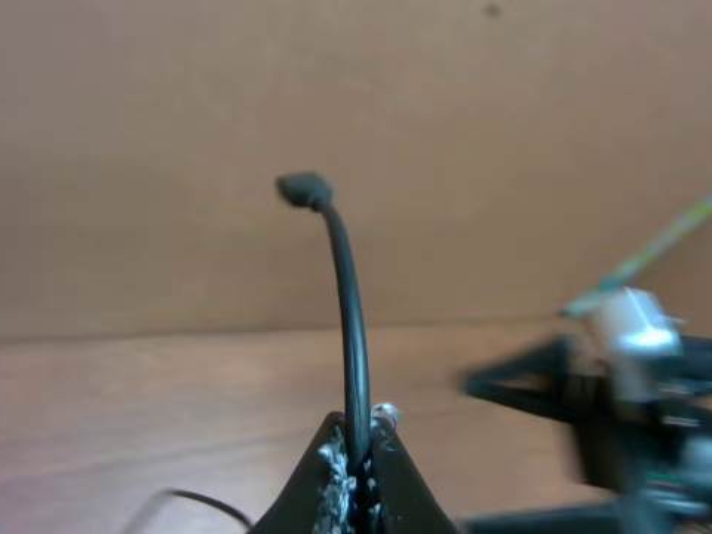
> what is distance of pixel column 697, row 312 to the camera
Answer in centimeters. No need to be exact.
90 cm.
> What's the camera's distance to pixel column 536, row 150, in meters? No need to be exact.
0.61 m.
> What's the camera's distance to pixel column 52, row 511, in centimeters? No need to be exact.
49 cm.
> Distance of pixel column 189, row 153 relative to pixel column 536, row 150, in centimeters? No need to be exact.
42 cm.
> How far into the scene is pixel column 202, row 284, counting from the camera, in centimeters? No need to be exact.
62 cm.
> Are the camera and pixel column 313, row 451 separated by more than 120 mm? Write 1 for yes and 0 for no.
0
